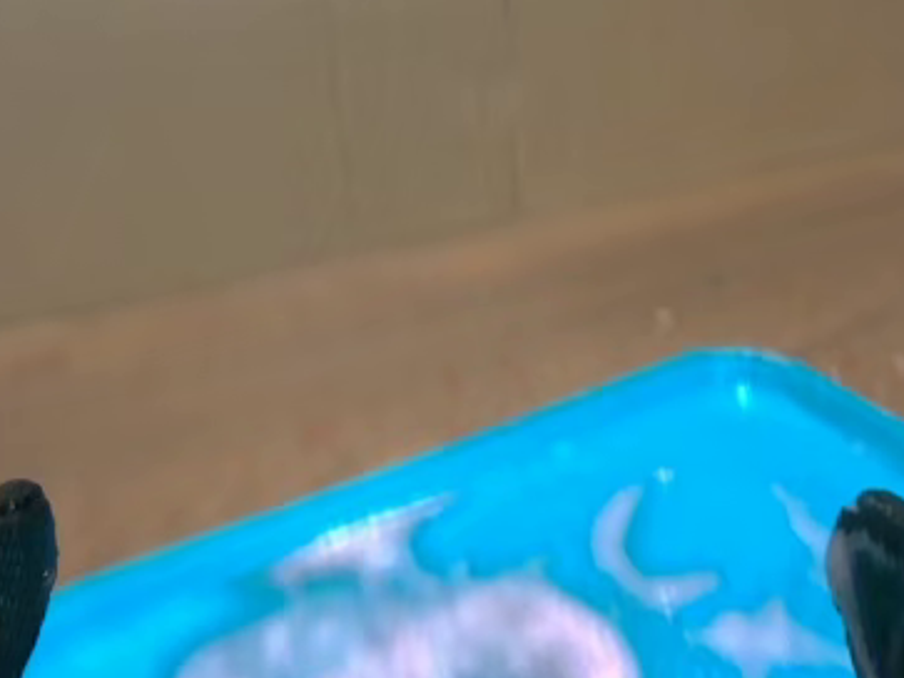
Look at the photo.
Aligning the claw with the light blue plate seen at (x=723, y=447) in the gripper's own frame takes 5 inches to the right and 8 inches down.
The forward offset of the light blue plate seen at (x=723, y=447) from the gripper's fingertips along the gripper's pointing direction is 10 inches.
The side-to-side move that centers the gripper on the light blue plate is 5 inches to the right.
